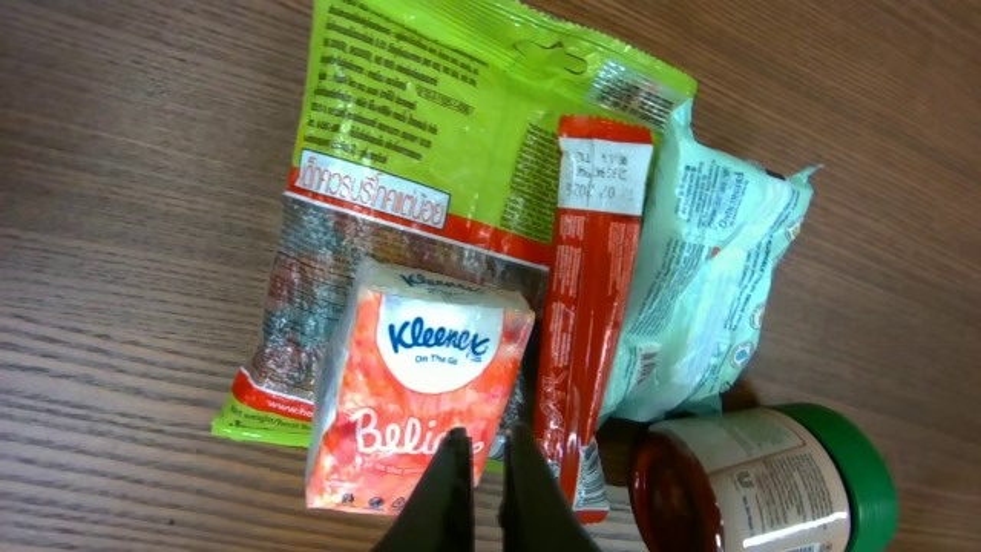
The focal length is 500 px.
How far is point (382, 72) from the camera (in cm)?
15.2
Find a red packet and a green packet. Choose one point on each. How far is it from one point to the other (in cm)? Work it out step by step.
Red packet: pixel (607, 146), depth ≈ 17.0 cm
Green packet: pixel (724, 213), depth ≈ 17.7 cm
Difference across the image ≈ 4.9 cm
Depth difference = 17.7 - 17.0 = 0.7 cm
Distance = √(difference across the image² + depth difference²) = √(4.9² + 0.7²) = 4.9 cm
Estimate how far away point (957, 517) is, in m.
0.318
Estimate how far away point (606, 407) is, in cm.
19.5
